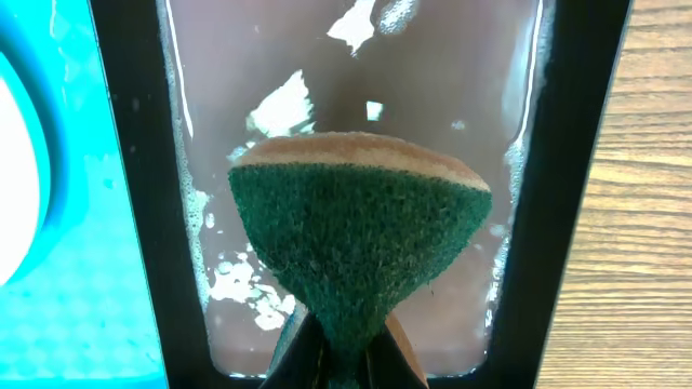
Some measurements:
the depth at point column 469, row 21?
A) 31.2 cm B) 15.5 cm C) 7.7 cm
B
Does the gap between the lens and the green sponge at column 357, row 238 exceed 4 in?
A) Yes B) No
B
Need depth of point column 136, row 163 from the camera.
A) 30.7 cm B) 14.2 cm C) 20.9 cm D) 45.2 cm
B
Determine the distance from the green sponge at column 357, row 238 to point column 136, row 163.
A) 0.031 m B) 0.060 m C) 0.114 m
C
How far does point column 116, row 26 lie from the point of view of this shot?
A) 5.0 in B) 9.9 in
A
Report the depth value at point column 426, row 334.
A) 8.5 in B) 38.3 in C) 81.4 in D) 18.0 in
A
